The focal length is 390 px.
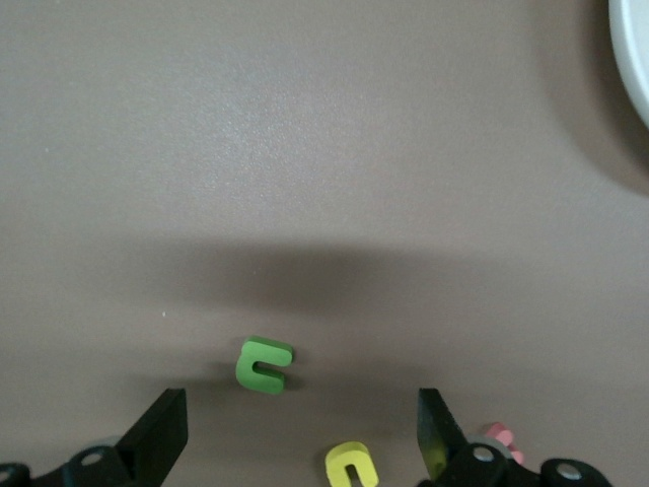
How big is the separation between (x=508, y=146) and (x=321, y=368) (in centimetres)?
14.3

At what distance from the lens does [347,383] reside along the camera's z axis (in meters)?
0.20

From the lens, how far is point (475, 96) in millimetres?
188

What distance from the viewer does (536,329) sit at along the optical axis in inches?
8.06

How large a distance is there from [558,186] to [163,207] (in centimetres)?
19.3

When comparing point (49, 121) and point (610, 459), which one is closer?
point (49, 121)

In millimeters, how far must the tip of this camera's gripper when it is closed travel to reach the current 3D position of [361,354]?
43

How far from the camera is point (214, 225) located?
183 mm

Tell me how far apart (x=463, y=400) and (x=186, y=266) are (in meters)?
0.16

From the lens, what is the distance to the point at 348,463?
0.646ft

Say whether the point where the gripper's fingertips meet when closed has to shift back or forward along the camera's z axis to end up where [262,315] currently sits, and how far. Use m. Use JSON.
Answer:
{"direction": "forward", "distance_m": 0.025}

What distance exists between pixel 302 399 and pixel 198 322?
64mm

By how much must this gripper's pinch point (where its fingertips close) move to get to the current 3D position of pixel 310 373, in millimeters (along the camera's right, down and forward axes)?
(2, 0, 31)

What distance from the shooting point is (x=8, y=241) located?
0.17 metres

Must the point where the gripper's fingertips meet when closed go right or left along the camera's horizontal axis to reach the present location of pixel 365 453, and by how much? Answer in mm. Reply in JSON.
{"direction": "right", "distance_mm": 30}

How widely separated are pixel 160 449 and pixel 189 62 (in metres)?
0.16

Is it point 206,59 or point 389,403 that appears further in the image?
point 389,403

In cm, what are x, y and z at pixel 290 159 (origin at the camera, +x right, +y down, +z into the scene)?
(-1.7, -4.1, 18.3)

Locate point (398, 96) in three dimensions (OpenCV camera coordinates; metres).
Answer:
(0.033, -0.071, 0.184)

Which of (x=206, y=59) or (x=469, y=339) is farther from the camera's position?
(x=469, y=339)

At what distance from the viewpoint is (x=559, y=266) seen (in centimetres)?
20.2

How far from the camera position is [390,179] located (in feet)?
0.62

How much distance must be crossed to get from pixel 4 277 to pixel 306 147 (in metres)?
0.15

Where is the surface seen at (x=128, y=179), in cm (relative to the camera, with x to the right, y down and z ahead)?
(-9.0, -3.1, 17.7)

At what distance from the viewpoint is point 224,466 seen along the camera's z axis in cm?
19.7
